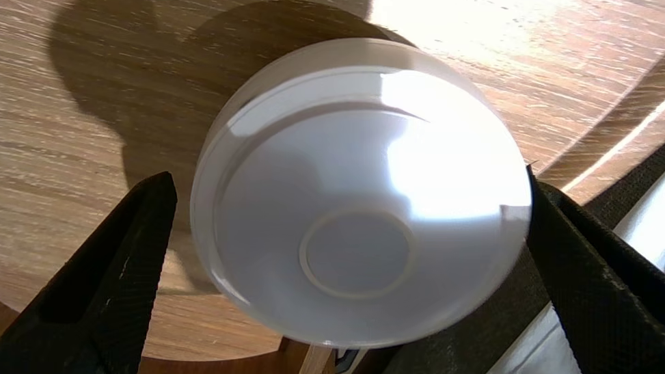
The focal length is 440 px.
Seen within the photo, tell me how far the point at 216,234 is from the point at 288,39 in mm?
68

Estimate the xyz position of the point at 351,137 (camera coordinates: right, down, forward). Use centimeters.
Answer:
(0.4, -1.0, 8.9)

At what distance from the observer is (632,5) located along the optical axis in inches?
5.24

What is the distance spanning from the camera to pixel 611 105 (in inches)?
5.78

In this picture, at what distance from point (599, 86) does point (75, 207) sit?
0.189 meters

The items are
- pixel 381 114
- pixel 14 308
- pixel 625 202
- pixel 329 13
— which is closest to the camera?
pixel 381 114

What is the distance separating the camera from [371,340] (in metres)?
0.113

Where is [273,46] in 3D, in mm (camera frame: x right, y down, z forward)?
(-19, -44, 137)

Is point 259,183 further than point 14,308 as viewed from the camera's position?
No

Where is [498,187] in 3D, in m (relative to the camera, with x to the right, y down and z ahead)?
(0.035, 0.000, 0.098)

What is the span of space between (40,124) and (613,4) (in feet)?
0.616

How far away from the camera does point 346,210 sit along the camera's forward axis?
9.4 centimetres

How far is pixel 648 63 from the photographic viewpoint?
14.1cm

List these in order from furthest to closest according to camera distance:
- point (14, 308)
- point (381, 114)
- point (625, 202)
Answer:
point (625, 202) > point (14, 308) > point (381, 114)

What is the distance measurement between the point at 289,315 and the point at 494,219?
5.4 centimetres

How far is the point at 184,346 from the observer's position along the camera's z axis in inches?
13.84

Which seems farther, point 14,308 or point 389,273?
point 14,308

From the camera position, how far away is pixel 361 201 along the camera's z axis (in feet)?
0.306

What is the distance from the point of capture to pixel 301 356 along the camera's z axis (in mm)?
282

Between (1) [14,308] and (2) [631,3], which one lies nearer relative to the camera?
(2) [631,3]

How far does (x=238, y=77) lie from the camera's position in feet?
0.463

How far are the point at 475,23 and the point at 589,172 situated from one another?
0.207 ft

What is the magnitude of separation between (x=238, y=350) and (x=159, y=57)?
28.0 centimetres
